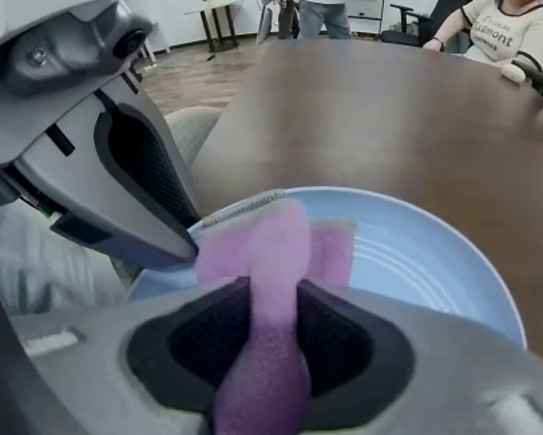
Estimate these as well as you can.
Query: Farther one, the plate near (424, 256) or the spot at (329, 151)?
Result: the spot at (329, 151)
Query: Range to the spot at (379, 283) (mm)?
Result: 125mm
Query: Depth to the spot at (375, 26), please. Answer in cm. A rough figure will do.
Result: 228cm
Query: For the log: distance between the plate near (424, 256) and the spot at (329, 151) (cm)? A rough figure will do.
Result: 13cm
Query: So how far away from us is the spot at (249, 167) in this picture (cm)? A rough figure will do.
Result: 20cm
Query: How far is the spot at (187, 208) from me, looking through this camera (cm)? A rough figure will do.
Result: 12cm
